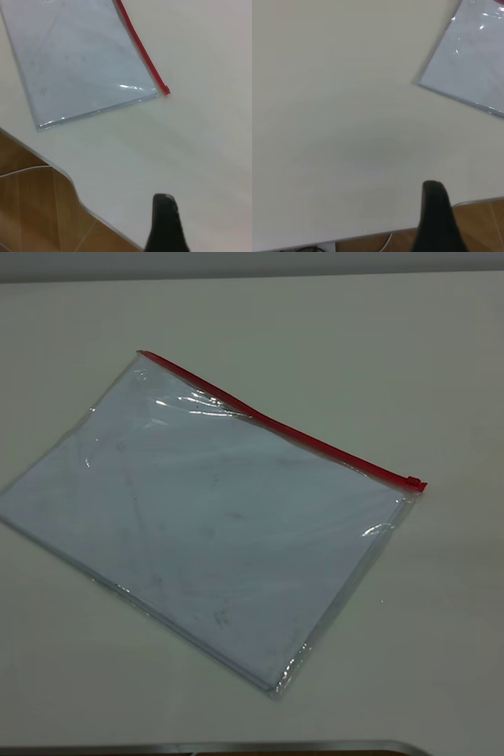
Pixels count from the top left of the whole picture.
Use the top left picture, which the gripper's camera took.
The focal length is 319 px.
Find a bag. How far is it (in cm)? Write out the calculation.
Pixel: (77, 57)
Edges: (18, 66), (134, 31)
Size in pixels = √((134 - 18)² + (66 - 31)²) = 121 px
Actual size ≈ 23.1 cm
Depth = focal length × actual size / size in pixels = 319 × 23.1 / 121 = 60.9 cm
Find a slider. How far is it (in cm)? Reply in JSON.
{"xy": [166, 91], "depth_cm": 56.4}
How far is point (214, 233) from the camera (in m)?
0.457
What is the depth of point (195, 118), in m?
0.546
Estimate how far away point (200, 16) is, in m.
0.662
